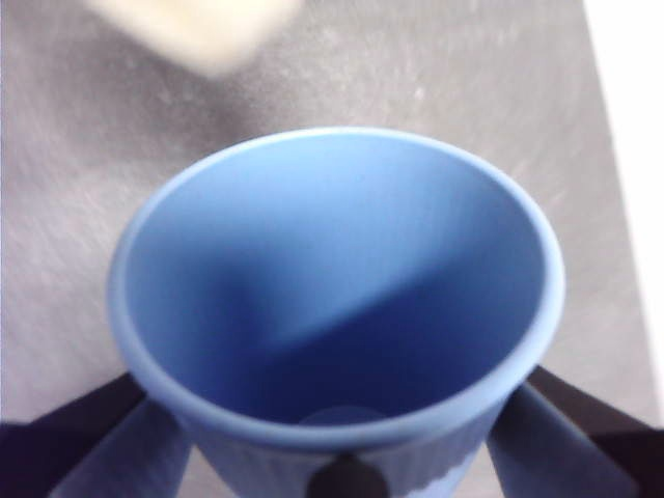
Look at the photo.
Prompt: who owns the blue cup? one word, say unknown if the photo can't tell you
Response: Unknown

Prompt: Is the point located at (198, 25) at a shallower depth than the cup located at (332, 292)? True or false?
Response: False.

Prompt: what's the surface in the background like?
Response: It's a blurry, mottled grey surface.

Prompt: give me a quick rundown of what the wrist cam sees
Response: A blue cup with an open top fills the middle of the view, with dark and grey gripper parts at the bottom on both sides. Behind it is a blurry grey surface with a pale cream object at the top and a bright white strip along the right edge.

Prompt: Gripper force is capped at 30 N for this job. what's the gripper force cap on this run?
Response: 30 N

